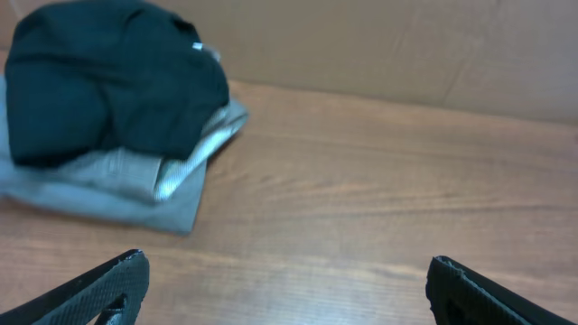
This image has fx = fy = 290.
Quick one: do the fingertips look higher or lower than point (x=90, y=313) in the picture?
The fingertips are higher in the picture.

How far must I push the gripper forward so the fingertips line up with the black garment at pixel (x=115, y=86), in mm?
234 mm from the fingertips.

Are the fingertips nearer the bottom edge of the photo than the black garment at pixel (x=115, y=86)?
Yes.

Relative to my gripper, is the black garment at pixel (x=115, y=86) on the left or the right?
left

